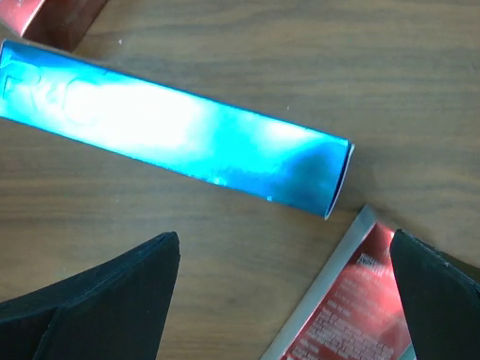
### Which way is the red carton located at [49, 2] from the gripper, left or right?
Left.

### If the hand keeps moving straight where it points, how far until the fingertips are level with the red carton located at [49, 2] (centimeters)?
About 11.8 cm.

